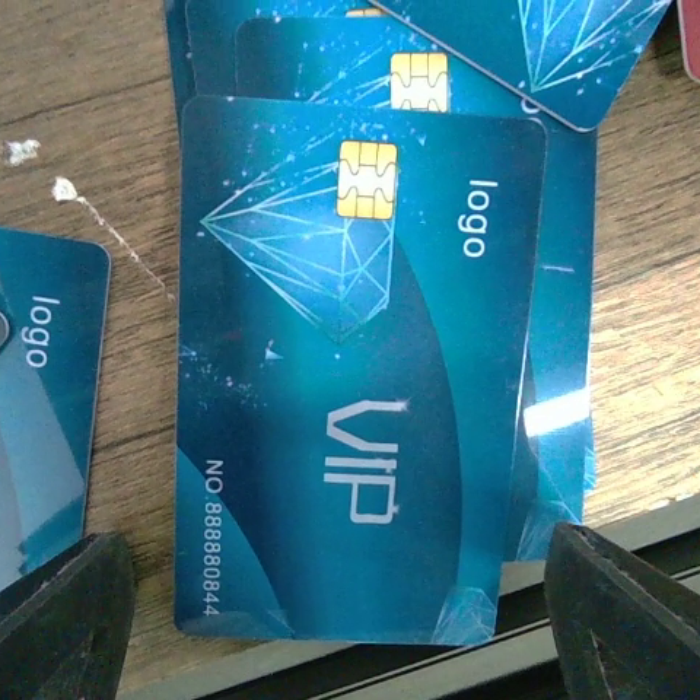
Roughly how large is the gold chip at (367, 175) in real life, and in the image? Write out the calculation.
Physical span ~ 1.1 cm
Edge pixels: (365, 217), (369, 141)
Span in pixels = sqrt((369 - 365)**2 + (217 - 141)**2) = 76 px
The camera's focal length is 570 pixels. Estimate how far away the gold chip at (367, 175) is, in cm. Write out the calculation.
Distance from the camera = focal length * physical span / span in pixels = 570 * 1.1 / 76 = 8.2 cm
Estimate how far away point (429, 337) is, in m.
0.089
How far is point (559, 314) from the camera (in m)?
0.090
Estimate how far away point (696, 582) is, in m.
0.109
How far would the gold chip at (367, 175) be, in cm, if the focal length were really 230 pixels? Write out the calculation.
Distance from the camera = focal length * physical span / span in pixels = 230 * 1.1 / 76 = 3.3 cm
